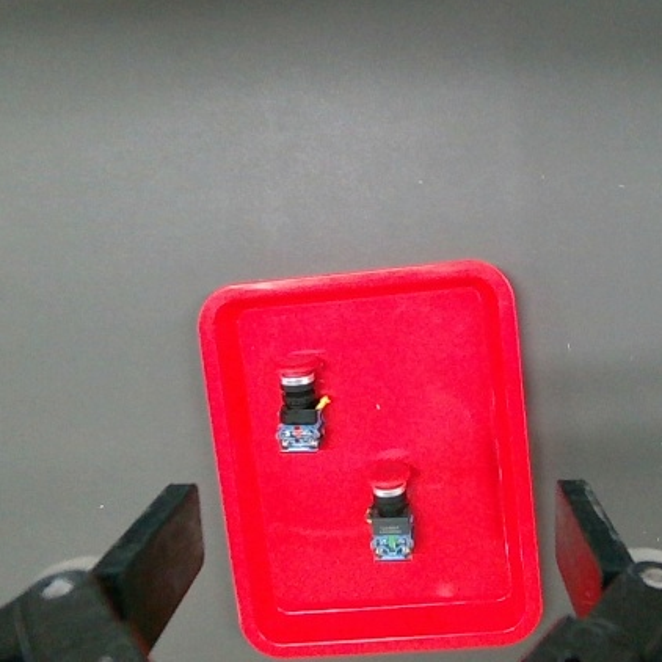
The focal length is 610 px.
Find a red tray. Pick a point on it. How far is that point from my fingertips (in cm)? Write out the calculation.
Where the fingertips would meet: at (380, 522), depth ≈ 16.4 cm
Red tray: at (416, 344), depth ≈ 52.6 cm
Ahead = object depth - fingertip depth = 52.6 - 16.4 = 36.2 cm
Right of the fingertips ≈ 0.8 cm
Down from the fingertips ≈ -1.7 cm
Distance = √(ahead² + right² + down²) = √(36.2² + 0.8² + (-1.7)²) = 36.2 cm
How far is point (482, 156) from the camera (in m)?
0.510
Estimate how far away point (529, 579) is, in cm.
52.1
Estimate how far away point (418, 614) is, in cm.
54.3
